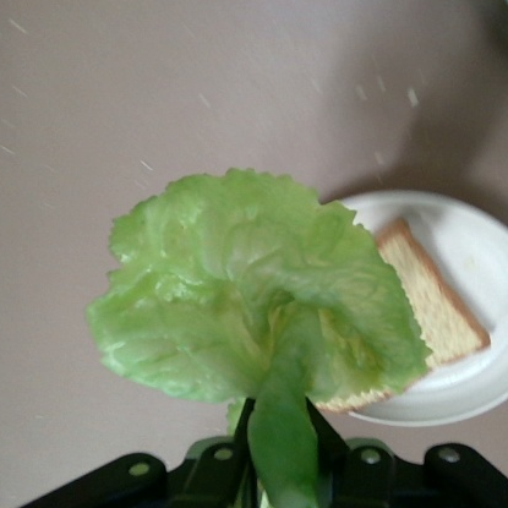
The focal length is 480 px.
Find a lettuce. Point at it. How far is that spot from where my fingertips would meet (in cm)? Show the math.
Where the fingertips would meet: pixel (286, 419), depth ≈ 16.4 cm
Lettuce: pixel (250, 290), depth ≈ 14.1 cm
Forward = object depth − fingertip depth = 14.1 − 16.4 = -2.3 cm
Right of the fingertips ≈ -0.9 cm
Down from the fingertips ≈ -4.7 cm
Total distance = √(forward² + right² + down²) = √((-2.3)² + (-0.9)² + (-4.7)²) = 5.3 cm
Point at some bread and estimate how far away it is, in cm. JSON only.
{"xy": [454, 336], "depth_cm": 32.4}
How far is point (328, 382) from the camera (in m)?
0.139
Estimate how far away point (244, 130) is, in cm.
30.3
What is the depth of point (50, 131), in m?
0.329
